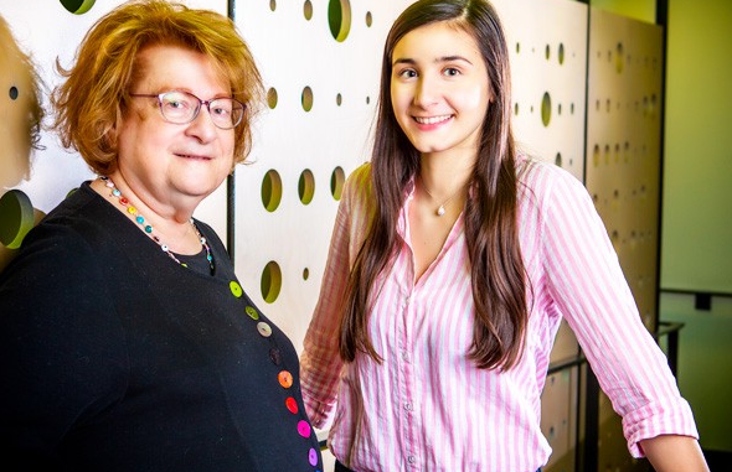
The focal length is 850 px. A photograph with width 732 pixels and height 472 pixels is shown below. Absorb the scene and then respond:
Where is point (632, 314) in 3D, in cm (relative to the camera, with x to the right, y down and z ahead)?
(46, 14, 148)

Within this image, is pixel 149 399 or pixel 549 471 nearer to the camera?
pixel 149 399

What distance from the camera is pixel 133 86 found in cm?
143

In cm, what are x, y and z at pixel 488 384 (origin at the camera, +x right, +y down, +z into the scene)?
(23, 28, 160)

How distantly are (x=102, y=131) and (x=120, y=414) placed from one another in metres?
0.48

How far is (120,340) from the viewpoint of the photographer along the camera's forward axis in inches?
48.5

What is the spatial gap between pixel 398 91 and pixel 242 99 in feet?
1.02

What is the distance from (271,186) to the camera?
2422 mm

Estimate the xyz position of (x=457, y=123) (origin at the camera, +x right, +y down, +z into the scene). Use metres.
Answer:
(0.18, -0.22, 1.63)

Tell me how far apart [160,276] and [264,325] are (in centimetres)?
27

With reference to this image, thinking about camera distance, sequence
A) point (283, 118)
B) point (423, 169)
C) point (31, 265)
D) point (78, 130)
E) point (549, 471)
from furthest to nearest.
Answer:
point (549, 471) > point (283, 118) > point (423, 169) > point (78, 130) > point (31, 265)

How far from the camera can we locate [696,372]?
256 inches

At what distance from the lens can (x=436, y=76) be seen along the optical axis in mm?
1627

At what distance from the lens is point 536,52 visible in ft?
11.9

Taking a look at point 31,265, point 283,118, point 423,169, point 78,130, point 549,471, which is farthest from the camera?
point 549,471

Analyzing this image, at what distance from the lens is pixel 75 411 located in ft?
3.83

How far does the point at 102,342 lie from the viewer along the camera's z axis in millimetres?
1204

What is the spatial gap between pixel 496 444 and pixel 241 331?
52cm

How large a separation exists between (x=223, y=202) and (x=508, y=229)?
92 cm

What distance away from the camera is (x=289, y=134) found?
96.1 inches

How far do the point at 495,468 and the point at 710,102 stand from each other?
546 cm

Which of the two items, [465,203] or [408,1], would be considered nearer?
[465,203]

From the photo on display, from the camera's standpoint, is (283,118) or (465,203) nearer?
(465,203)
